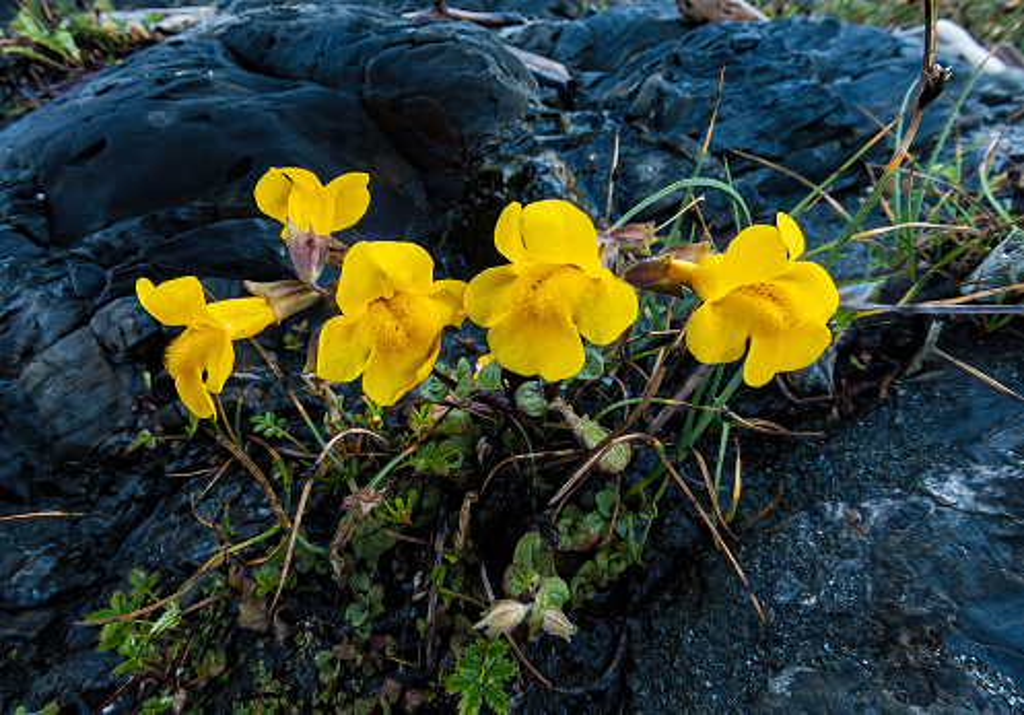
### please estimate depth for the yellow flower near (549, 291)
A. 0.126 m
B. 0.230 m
A

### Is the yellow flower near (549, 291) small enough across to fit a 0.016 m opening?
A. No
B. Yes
A

